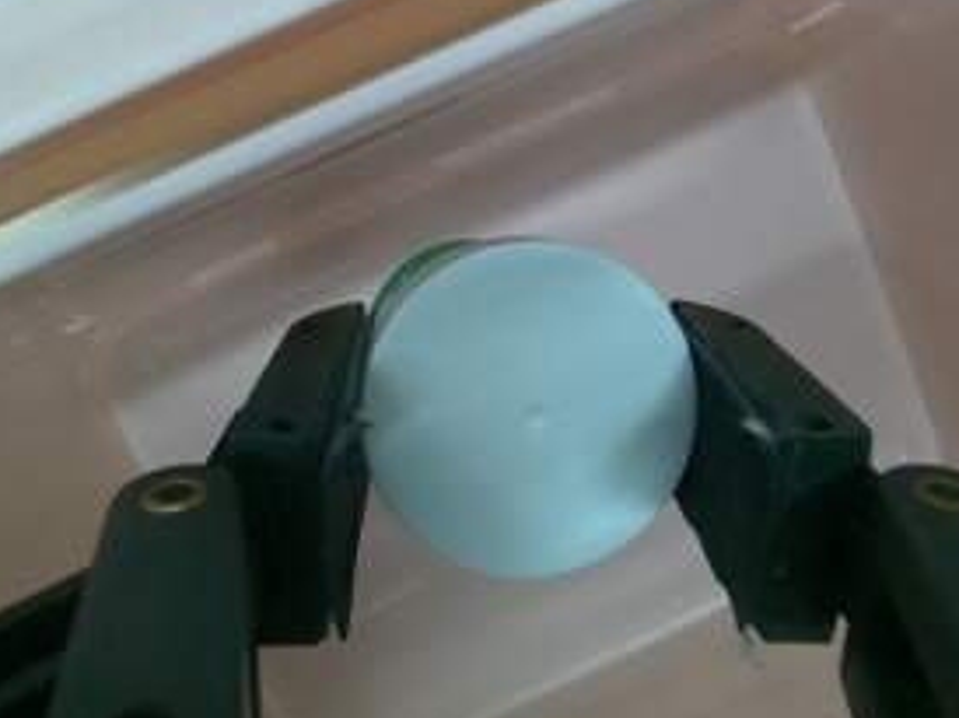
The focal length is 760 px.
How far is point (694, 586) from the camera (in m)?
0.217
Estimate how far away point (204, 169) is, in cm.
7.2
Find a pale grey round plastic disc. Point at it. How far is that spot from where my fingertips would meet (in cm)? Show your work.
Where the fingertips would meet: pixel (509, 366), depth: about 11.4 cm
Pale grey round plastic disc: pixel (530, 394), depth: about 9.0 cm
Forward = object depth - fingertip depth = 9.0 - 11.4 = -2.4 cm
Right of the fingertips: about 0.0 cm
Down from the fingertips: about 0.2 cm
Total distance = sqrt(forward^2 + right^2 + down^2) = sqrt((-2.4)^2 + 0.0^2 + 0.2^2) = 2.4 cm
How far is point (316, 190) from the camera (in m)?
0.190
